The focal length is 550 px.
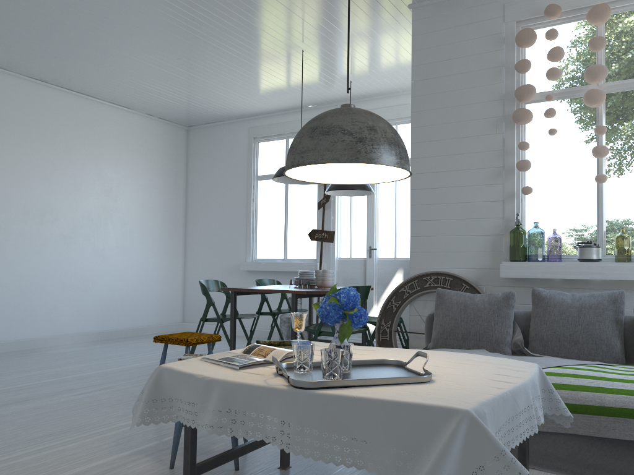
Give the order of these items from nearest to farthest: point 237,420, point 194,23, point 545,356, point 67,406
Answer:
point 237,420 < point 545,356 < point 67,406 < point 194,23

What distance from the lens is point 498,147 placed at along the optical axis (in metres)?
4.79

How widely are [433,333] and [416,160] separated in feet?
5.60

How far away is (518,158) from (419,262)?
126 cm

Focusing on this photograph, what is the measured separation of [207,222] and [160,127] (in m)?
1.80

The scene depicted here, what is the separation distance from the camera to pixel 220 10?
5401mm

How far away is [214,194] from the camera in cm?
959

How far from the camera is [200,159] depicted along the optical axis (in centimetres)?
979

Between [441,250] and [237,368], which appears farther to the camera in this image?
[441,250]

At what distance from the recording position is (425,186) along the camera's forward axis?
5.13 meters

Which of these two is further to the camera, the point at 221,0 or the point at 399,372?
the point at 221,0

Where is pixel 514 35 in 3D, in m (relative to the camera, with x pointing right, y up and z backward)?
(1.71, 1.83, -4.75)

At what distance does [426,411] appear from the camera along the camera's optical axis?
179 centimetres

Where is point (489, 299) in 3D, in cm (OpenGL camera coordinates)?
(133, -40, -424)

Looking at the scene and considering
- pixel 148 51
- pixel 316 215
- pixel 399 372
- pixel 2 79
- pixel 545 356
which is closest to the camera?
pixel 399 372

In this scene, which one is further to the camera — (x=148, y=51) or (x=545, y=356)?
(x=148, y=51)

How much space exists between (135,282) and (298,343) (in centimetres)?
724

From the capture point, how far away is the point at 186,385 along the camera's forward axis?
7.43ft

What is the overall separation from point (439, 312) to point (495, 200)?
3.80 feet

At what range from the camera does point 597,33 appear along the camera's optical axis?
4.47 m

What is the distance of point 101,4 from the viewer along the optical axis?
209 inches

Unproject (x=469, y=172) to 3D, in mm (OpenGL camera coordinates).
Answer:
(1366, 668, -4915)

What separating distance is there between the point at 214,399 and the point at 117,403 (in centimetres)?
280
